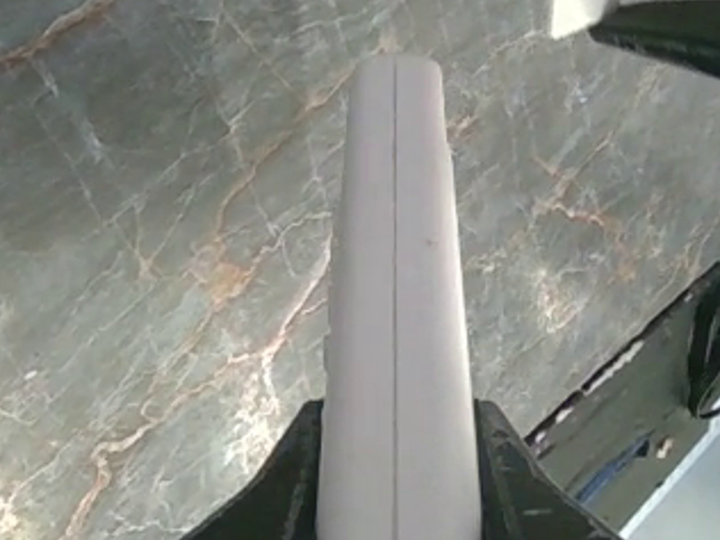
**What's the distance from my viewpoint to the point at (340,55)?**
Its depth is about 22.9 cm.

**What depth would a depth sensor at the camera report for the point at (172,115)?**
19.9 cm or so.

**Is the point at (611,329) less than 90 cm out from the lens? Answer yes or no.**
yes

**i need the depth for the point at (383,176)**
It's roughly 13.9 cm from the lens.

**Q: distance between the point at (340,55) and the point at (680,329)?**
It comes to 28.4 cm.

